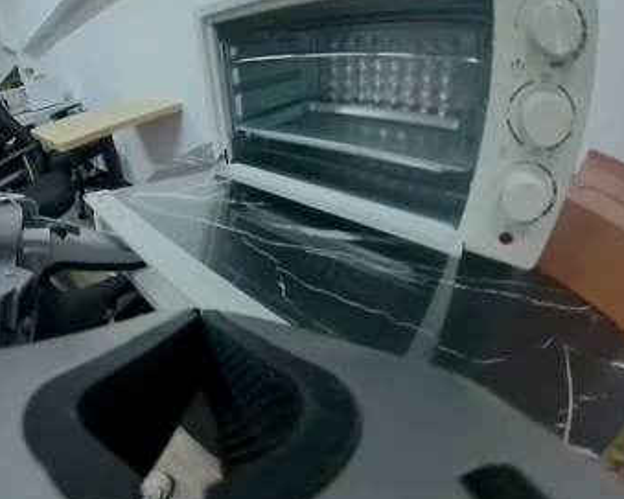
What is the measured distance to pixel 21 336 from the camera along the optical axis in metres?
0.113

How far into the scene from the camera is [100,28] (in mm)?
958

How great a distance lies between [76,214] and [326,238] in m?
2.010

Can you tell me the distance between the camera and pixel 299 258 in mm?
300

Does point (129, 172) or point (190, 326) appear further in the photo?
point (129, 172)

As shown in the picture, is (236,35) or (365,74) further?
(365,74)

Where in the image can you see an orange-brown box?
[608,236]

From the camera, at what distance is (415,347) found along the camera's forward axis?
0.231m

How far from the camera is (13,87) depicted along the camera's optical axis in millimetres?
1737

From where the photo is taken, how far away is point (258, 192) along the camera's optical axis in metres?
0.404

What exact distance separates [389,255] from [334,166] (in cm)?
11.3

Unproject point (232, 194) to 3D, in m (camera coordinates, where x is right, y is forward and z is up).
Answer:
(-0.114, 0.396, 0.080)

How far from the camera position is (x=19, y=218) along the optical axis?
4.61 inches

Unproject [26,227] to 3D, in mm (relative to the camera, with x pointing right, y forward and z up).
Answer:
(-205, 135, 2)

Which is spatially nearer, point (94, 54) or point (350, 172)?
point (350, 172)

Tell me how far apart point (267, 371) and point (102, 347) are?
0.049m

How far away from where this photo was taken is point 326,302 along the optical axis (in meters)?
0.260

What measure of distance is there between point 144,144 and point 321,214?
5.009ft

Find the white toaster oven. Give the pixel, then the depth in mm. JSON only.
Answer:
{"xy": [404, 105], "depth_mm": 449}
